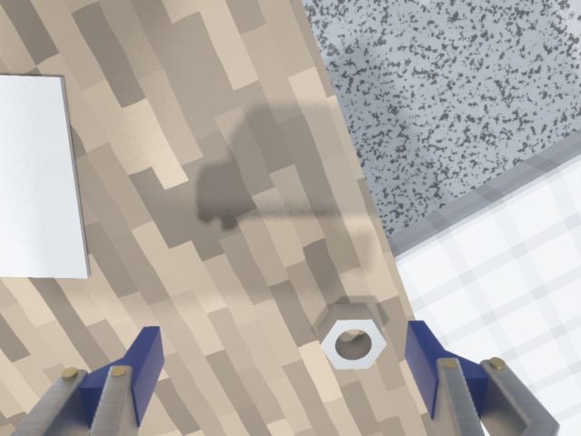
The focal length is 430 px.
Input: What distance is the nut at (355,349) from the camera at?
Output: 0.250 m
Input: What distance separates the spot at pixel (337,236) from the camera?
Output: 0.234 m
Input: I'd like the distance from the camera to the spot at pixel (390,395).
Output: 0.271 m
